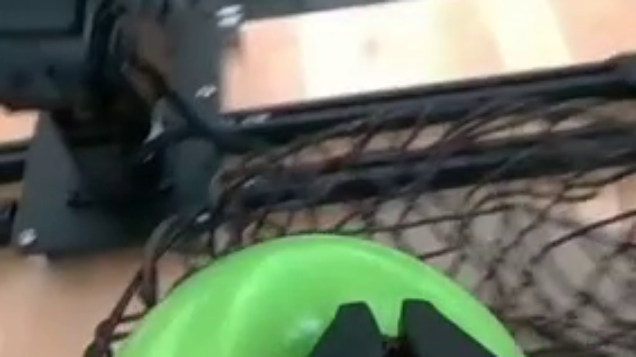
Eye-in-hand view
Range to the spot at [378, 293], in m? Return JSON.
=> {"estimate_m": 0.115}
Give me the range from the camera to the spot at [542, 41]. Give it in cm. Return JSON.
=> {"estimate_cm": 52.6}
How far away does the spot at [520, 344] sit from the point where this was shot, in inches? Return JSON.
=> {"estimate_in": 14.7}
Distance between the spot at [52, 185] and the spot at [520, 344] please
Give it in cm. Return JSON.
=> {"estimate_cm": 29.1}
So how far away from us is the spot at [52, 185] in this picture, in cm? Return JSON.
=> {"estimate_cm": 44.9}
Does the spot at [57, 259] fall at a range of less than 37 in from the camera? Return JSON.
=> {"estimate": true}
